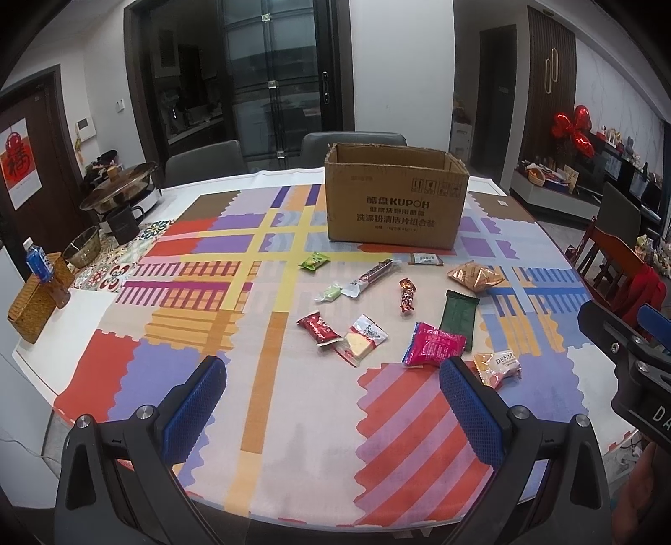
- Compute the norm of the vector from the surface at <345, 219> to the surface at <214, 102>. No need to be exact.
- 379 centimeters
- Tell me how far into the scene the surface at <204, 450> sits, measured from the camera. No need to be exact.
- 22 centimeters
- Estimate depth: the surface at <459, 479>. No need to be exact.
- 18 centimeters
